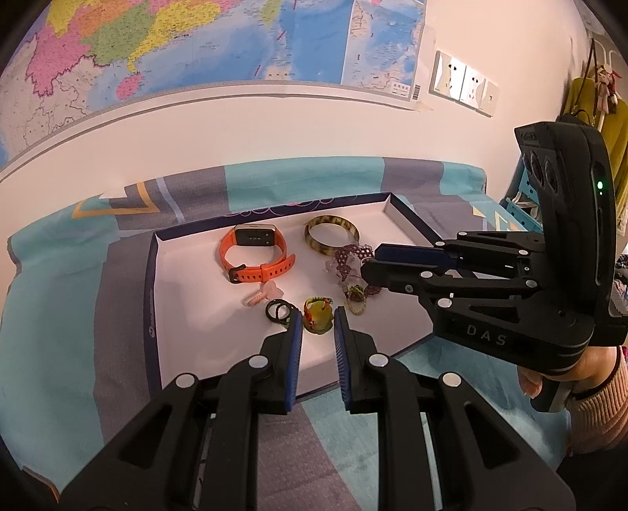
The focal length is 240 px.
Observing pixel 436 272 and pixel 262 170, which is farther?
pixel 262 170

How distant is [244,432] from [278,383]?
26 millimetres

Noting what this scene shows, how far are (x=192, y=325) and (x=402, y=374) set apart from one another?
167 mm

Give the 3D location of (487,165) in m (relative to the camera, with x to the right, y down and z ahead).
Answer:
(0.485, -0.248, 0.525)

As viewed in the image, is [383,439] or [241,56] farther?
[241,56]

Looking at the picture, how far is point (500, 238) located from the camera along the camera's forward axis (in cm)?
13.9

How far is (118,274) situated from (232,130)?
219mm

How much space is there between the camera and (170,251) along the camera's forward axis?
0.728 ft

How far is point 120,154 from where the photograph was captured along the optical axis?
0.21 meters

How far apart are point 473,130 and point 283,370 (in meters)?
0.60

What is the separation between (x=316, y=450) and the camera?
120mm

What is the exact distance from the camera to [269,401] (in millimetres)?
65

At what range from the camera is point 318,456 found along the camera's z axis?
11.7 centimetres

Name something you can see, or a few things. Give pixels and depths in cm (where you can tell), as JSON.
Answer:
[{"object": "black ring", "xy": [278, 310]}, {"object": "mottled bangle", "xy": [332, 235]}, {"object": "white tray", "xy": [188, 314], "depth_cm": 17.9}, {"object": "orange watch", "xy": [255, 256], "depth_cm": 23.7}, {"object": "yellow-green ring", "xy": [319, 314]}, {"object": "map", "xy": [156, 47]}]

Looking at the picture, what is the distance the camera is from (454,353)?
0.591 ft

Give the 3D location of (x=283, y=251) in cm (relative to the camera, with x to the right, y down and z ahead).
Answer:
(-3.0, -0.2, 22.4)

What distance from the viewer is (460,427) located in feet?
0.14

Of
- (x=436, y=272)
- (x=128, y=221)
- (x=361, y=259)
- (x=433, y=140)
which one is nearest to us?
(x=436, y=272)
